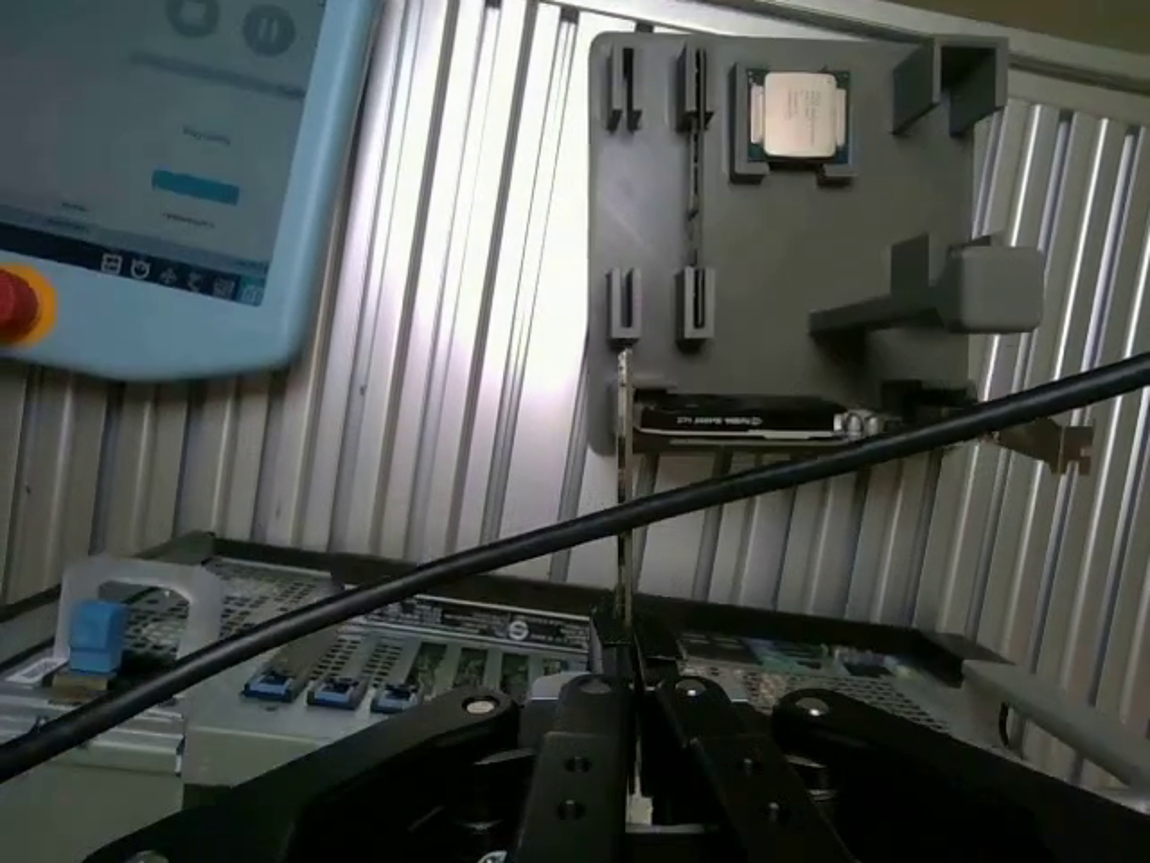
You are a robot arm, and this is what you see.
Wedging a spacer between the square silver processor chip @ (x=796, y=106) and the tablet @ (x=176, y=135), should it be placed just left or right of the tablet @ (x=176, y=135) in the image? Right
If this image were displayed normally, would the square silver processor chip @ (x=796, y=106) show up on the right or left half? Right
